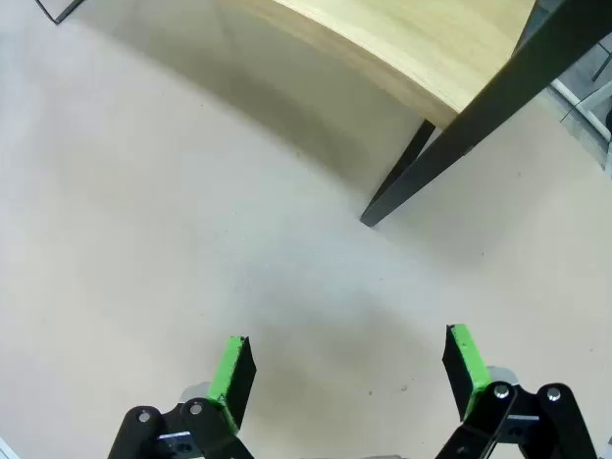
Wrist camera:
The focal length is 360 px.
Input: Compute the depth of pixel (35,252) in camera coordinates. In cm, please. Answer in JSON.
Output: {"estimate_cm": 23}
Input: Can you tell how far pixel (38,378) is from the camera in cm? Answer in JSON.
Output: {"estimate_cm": 22}
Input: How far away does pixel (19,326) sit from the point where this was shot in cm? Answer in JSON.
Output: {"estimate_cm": 22}
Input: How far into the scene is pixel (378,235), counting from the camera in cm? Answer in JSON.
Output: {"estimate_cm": 25}
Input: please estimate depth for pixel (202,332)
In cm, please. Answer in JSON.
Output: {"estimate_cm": 23}
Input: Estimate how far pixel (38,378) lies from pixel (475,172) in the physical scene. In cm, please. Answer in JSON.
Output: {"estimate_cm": 40}
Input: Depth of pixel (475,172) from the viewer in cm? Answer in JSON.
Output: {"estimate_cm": 26}
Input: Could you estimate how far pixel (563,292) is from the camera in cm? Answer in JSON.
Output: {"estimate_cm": 25}
